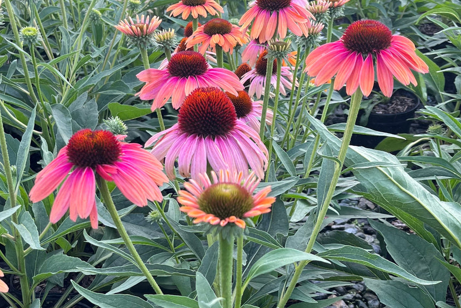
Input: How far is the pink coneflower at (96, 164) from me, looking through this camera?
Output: 760mm.
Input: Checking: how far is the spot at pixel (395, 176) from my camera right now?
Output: 1053mm.
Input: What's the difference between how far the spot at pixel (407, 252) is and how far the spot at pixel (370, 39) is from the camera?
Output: 265mm.
